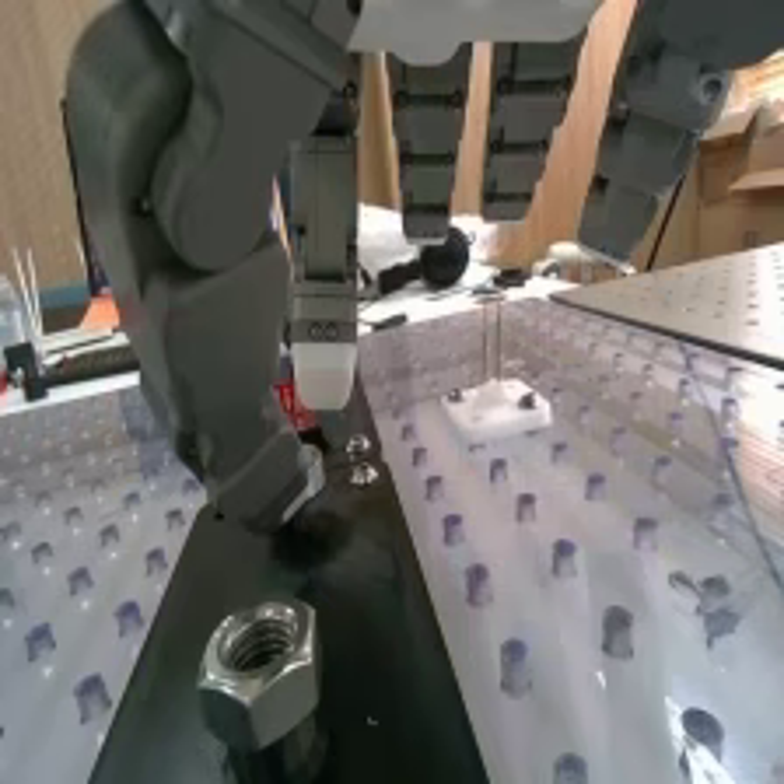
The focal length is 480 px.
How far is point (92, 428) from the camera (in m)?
0.308
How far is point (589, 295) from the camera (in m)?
0.413
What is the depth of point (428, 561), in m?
0.137
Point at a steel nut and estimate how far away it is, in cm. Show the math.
Pixel: (260, 677)
Edges: (201, 675), (316, 675)
Size in the image = 316 - 201 = 115 px
Real size: about 1.8 cm
Depth = focal length * real size / size in the image = 480 * 1.8 / 115 = 7.5 cm
